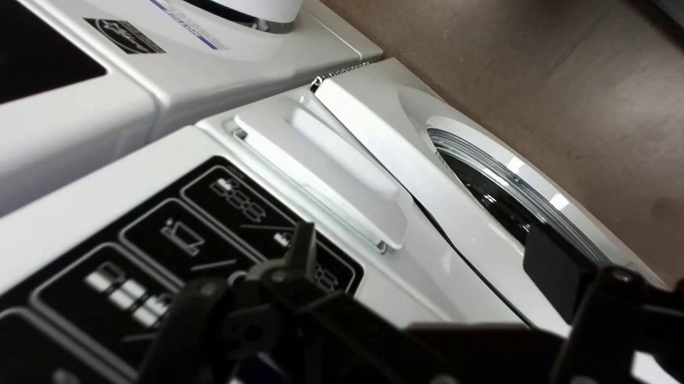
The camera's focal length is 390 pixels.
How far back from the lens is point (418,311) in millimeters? About 248 mm.
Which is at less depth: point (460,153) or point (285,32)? Point (285,32).
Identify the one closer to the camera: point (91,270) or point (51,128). Point (91,270).
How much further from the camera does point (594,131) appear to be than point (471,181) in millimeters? About 295 mm.
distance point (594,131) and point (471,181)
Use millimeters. About 509 mm.
